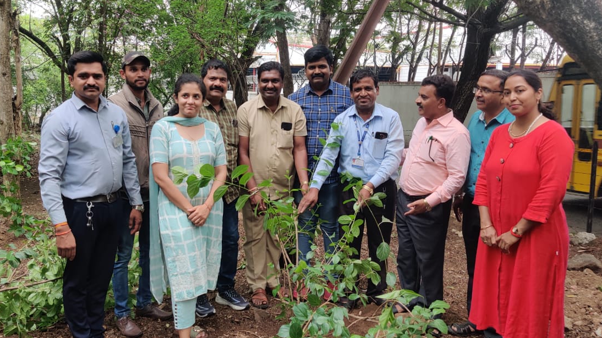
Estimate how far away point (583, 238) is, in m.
5.62
